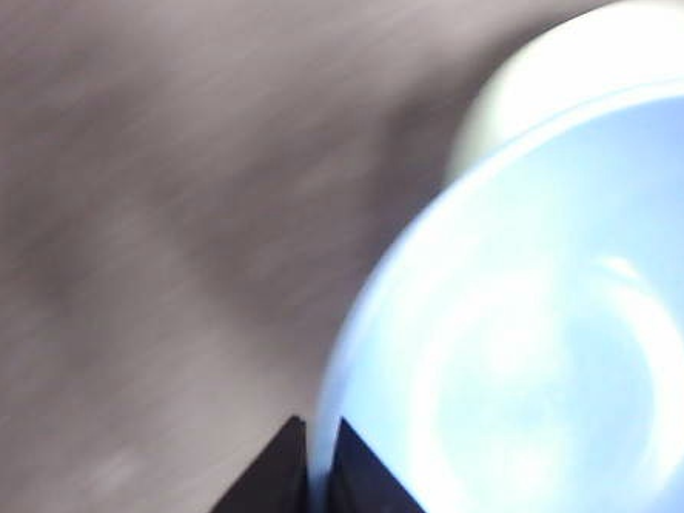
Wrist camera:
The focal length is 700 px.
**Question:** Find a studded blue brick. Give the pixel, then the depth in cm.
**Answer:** This image doesn't seem to have a studded blue brick in it.

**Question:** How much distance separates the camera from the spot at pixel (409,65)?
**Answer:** Approximately 30.4 centimetres.

